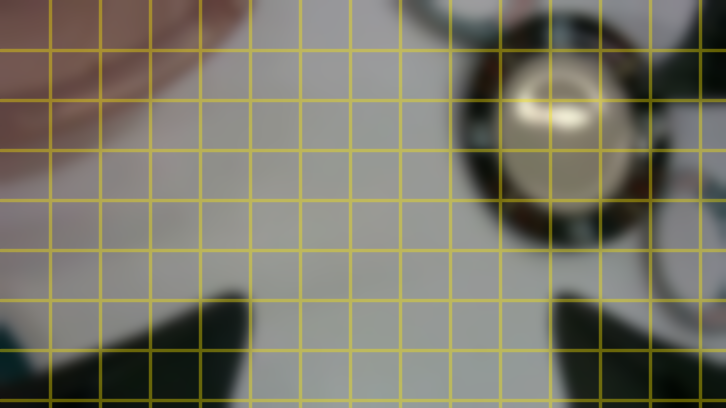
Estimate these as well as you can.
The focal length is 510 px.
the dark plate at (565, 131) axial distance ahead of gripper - 341 mm
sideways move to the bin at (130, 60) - left by 94 mm
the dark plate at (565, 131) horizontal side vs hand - right
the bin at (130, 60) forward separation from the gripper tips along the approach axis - 78 mm
